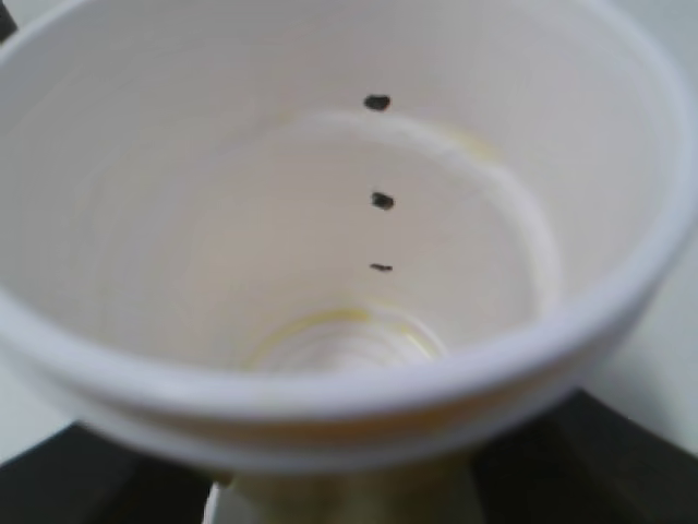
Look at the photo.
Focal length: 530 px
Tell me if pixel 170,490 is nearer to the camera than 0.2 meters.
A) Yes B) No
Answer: A)
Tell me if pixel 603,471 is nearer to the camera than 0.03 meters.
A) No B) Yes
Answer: A)
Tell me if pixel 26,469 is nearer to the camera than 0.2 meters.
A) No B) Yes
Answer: B)
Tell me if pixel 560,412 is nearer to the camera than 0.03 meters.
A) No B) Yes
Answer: A)
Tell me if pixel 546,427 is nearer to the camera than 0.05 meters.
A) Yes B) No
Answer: B)
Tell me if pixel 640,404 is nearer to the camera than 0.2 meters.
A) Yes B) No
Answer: A)
